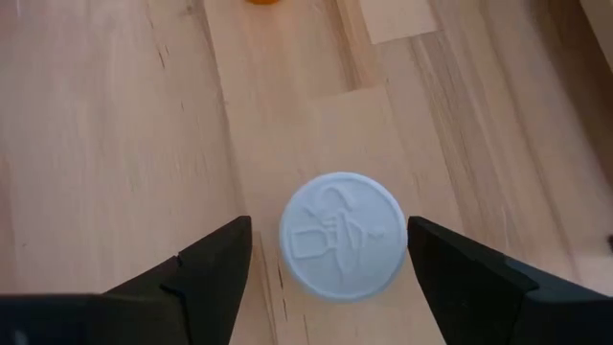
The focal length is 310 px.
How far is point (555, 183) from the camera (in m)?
0.172
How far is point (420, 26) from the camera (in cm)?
18.9
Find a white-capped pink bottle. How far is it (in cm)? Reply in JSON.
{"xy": [342, 235], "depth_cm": 9.0}
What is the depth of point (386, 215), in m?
0.092
